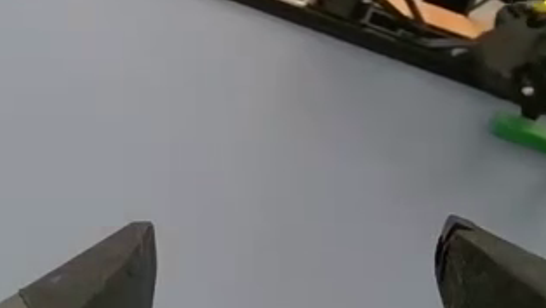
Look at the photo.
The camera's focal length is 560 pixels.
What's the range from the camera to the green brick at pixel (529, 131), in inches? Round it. 20 inches.
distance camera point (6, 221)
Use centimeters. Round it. 32 centimeters.
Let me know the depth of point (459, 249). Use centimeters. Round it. 9 centimeters.
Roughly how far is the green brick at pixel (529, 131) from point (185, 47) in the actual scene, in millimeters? 319 millimeters.
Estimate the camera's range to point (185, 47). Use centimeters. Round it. 51 centimeters.
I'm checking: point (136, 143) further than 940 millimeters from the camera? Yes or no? No.
